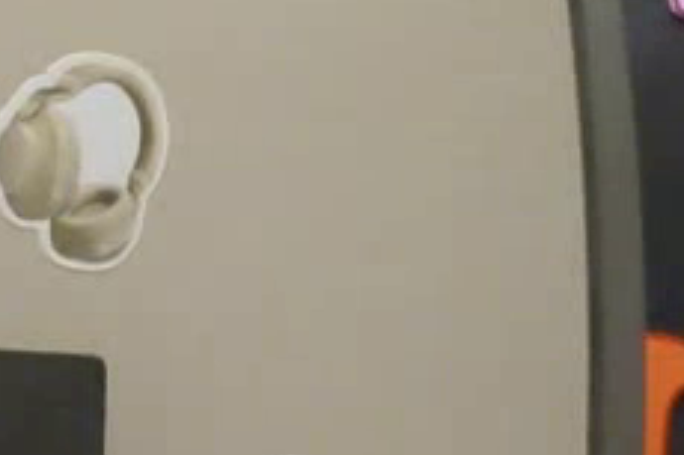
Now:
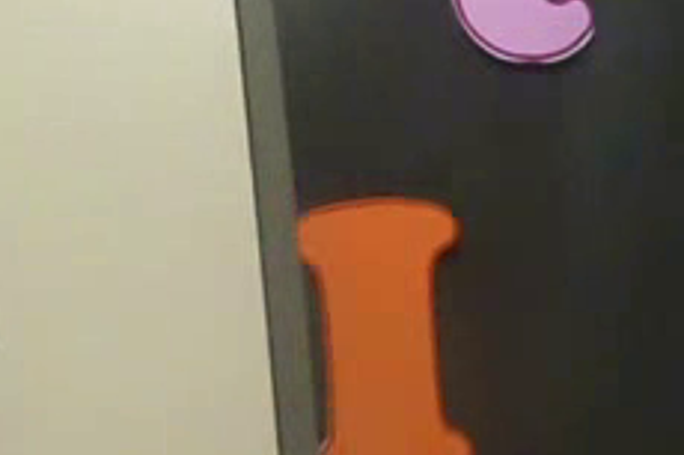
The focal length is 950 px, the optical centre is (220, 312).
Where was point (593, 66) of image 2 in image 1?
out of view
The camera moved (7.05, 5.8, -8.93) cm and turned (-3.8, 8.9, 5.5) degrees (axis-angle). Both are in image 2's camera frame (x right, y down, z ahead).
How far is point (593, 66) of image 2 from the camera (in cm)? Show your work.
Same point in image 1: out of view, so can't triangulate
Depth ≈ 87.9 cm
